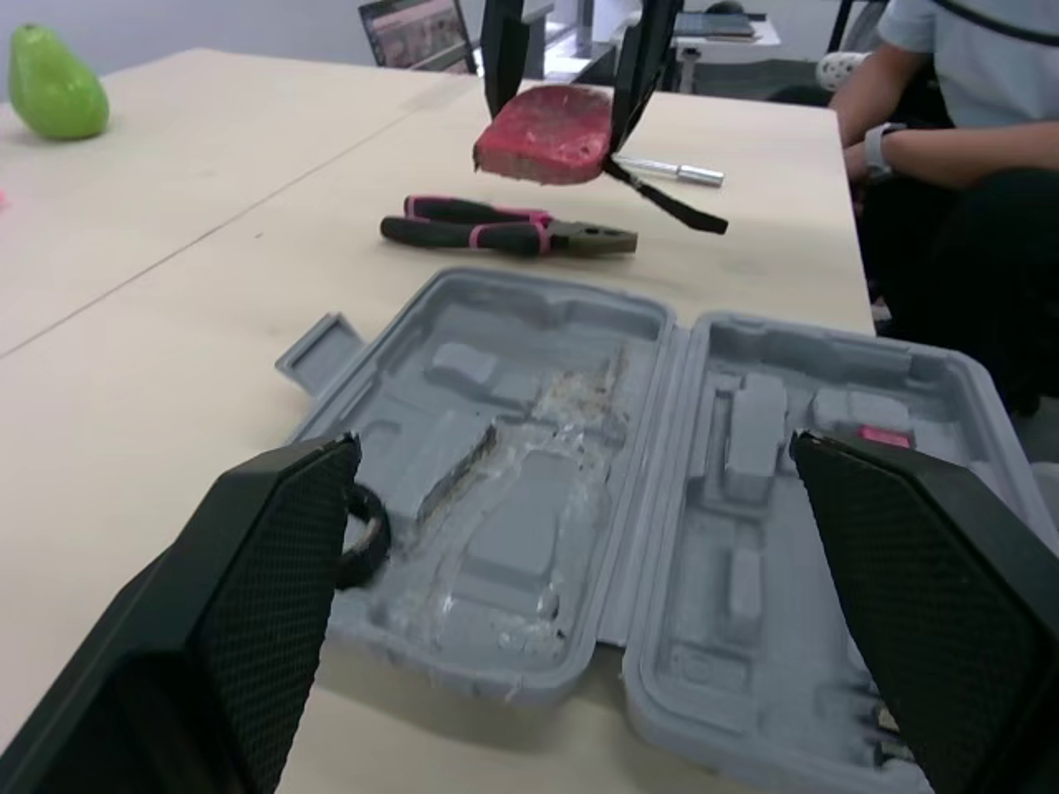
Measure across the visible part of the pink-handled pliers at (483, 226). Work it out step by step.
Real size ~ 15.2 cm
Opposite edges: (383, 218), (635, 240)
Size in the image = sqrt((635 - 383)**2 + (240 - 218)**2) = 253 px
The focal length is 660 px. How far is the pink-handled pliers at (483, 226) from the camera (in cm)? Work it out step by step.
Distance from the camera = focal length * real size / size in the image = 660 * 15.2 / 253 = 39.7 cm
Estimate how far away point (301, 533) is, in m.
0.078
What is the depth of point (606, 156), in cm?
28.8
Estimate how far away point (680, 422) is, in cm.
24.1
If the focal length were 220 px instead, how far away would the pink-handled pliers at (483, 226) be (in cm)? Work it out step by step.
Distance from the camera = focal length * real size / size in the image = 220 * 15.2 / 253 = 13.2 cm
